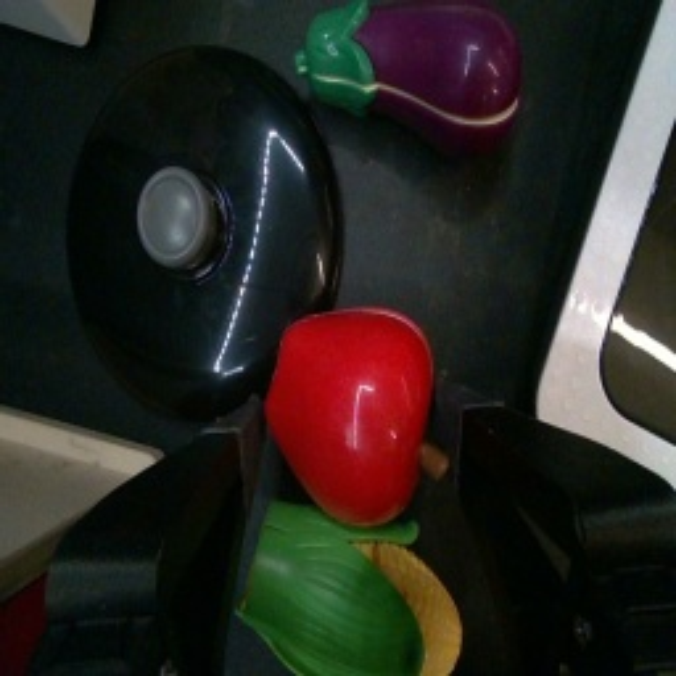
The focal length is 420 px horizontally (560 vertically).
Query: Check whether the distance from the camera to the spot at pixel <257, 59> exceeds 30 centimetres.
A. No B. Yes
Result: A. No
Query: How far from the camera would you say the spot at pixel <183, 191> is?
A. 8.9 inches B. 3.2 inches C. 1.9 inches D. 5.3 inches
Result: D. 5.3 inches
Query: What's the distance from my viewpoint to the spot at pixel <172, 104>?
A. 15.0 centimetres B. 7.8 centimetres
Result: A. 15.0 centimetres
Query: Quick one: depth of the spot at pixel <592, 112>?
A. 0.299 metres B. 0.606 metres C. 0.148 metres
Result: C. 0.148 metres
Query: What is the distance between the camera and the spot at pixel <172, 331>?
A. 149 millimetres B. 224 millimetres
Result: A. 149 millimetres
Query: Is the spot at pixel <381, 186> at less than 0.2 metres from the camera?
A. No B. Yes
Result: B. Yes
